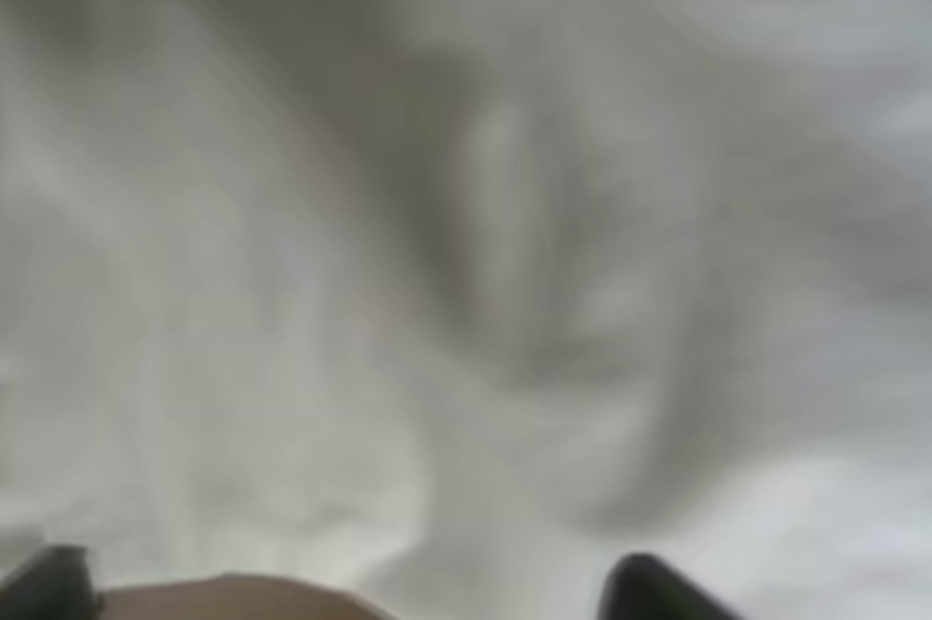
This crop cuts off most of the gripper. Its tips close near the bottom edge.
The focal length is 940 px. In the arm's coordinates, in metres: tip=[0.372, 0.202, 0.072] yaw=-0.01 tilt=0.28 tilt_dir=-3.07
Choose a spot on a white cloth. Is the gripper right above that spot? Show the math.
White cloth: pixel (442, 240)
Spot straight below the gripper: (466, 281)
Offset right in the picture ≈ -0.004 m
Offset up in the picture ≈ 0.007 m
Picture right, in the arm's axes = (cos(yaw), sin(yaw)) = (cos(-0.01), sin(-0.01)) = (1.000, -0.010)
Picture up, in the arm's axes = (-sin(yaw), cos(yaw)) = (0.010, 1.000)
Move = offset right × picture right + offset up × picture up = -0.004 × (1.000, -0.010) + 0.007 × (0.010, 1.000) = (-0.004, 0.007) m
New position = tip + move = (0.372, 0.202) + (-0.004, 0.007) = (0.368, 0.209) m
Distance to move = √((-0.004)² + 0.007²) = 0.008 m
Lined up (within 0.02 m)? 0.008 < 0.02, so yes
